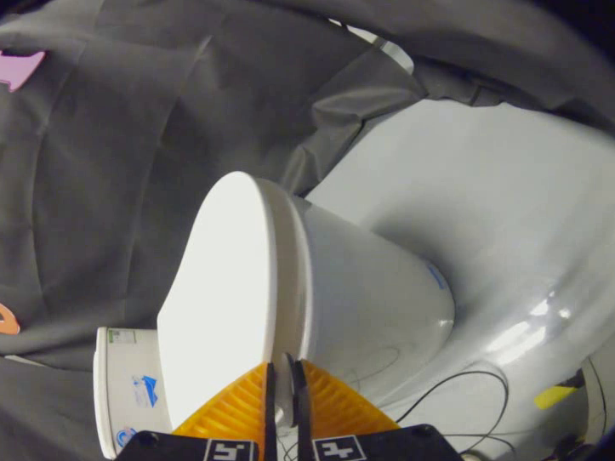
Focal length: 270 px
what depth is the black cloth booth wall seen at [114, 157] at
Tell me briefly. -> The black cloth booth wall seen at [114, 157] sits 0.689 m from the camera.
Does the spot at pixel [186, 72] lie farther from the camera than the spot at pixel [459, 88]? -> yes
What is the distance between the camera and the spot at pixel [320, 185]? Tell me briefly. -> In this image, the depth of the spot at pixel [320, 185] is roughly 1.073 m.
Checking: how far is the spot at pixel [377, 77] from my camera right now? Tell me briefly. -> The distance from the camera to the spot at pixel [377, 77] is 0.722 m.
